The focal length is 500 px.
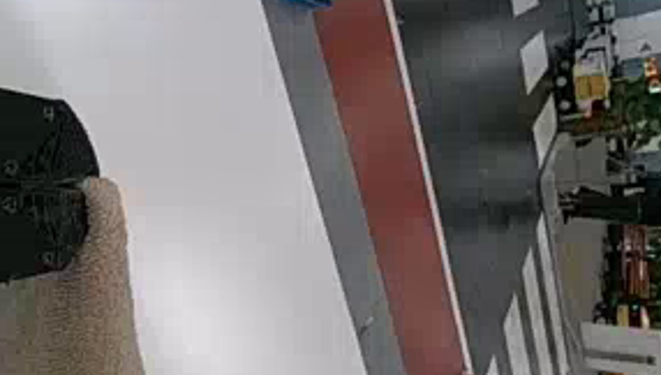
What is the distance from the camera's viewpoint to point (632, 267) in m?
10.57

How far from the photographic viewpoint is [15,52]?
30.9cm

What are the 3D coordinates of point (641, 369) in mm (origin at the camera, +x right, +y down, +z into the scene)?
(3797, 2243, 6679)

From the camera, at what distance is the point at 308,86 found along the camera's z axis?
6.937ft

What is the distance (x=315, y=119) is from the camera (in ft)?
6.99

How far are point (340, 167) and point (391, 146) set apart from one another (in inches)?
23.76

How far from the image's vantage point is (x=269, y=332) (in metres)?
0.50

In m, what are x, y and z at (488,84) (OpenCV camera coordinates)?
(1.418, -0.937, 4.761)

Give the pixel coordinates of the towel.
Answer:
[88,350]

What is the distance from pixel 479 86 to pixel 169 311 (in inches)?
174.57

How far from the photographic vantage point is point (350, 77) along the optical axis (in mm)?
2447

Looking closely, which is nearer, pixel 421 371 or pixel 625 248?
pixel 421 371

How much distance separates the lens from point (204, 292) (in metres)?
0.43

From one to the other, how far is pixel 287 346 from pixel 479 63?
4431 millimetres

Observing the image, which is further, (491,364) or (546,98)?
(546,98)

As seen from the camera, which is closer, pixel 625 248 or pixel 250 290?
pixel 250 290

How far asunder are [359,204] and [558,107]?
22.712 feet

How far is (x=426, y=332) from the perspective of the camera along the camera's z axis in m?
3.00
